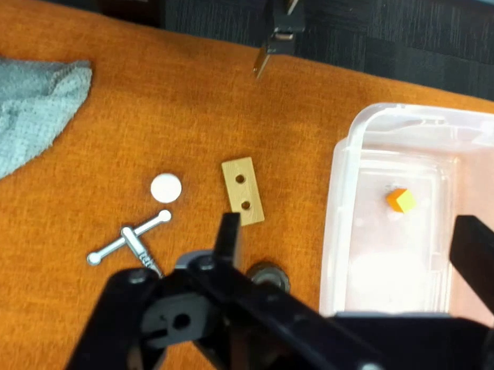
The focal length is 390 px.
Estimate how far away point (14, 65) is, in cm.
45.0
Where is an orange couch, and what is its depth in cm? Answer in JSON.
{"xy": [32, 264], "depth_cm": 46.1}
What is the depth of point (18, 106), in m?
0.441
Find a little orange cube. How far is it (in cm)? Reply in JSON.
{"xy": [400, 200], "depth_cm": 53.2}
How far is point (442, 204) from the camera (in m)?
0.579
